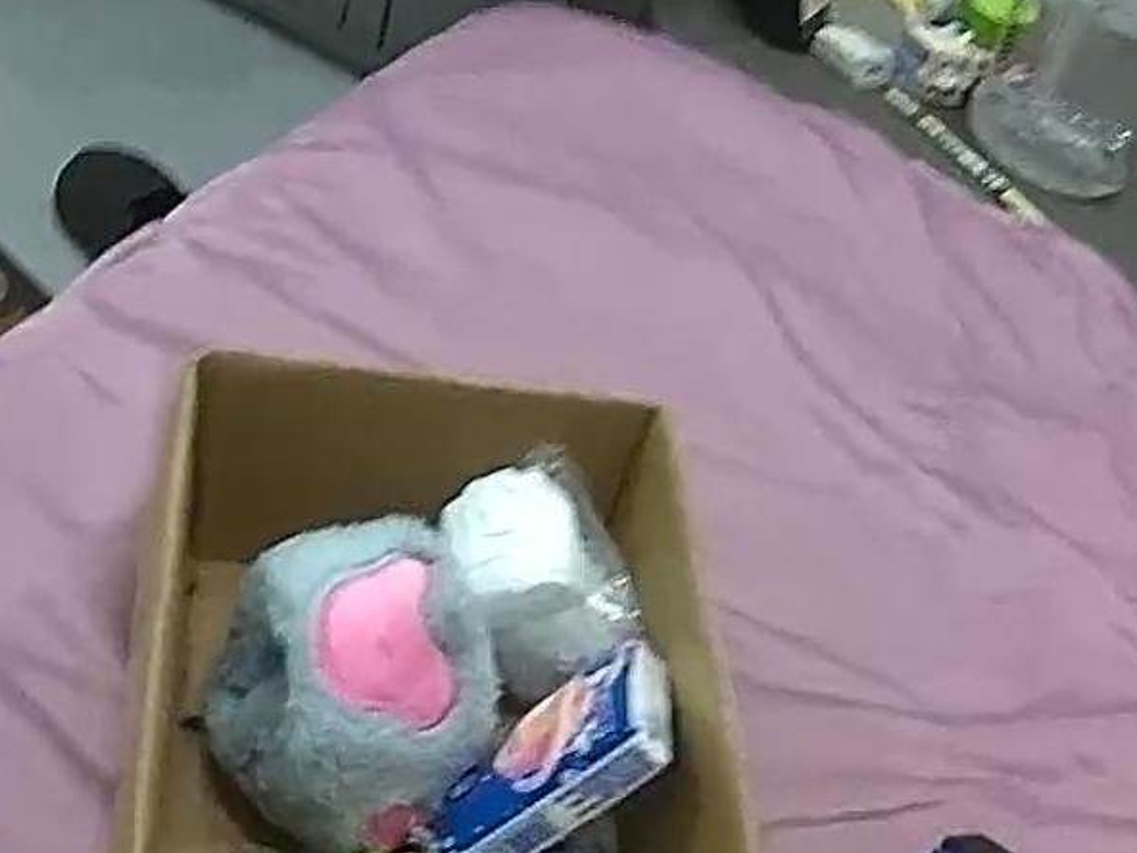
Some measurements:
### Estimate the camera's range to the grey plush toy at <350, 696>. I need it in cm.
38.7 centimeters

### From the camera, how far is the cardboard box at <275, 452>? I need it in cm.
46.4 centimeters

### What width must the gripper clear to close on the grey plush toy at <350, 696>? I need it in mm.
91 millimeters

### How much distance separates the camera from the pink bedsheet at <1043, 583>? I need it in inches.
22.5 inches

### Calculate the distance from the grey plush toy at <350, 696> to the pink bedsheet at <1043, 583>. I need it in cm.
33.5 centimeters

